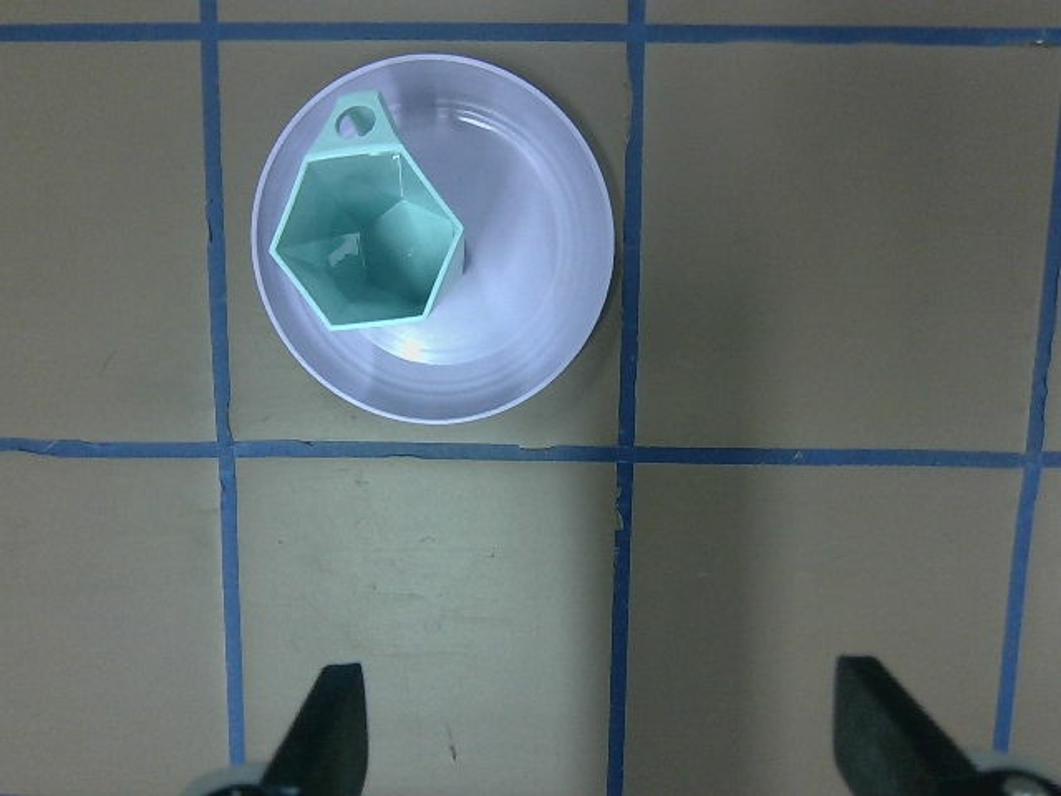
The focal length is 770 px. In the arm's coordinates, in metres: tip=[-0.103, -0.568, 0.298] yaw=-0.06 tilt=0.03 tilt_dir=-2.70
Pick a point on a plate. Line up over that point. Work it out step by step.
Plate: at (518, 173)
Where the gripper would land: (569, 435)
Offset right in the picture: about -0.029 m
Offset up in the picture: about 0.153 m
Picture right, in the arm's axes = (cos(yaw), sin(yaw)) = (cos(-0.06), sin(-0.06)) = (0.998, -0.060)
Picture up, in the arm's axes = (-sin(yaw), cos(yaw)) = (0.060, 0.998)
Move = offset right * picture right + offset up * picture up = -0.029 * (0.998, -0.060) + 0.153 * (0.060, 0.998) = (-0.020, 0.154) m
New position = tip + move = (-0.103, -0.568) + (-0.020, 0.154) = (-0.123, -0.414) m
Length of the move = sqrt((-0.020)^2 + 0.154^2) = 0.155 m
Lined up before the move (within 0.02 m)? 0.155 >= 0.02, so no
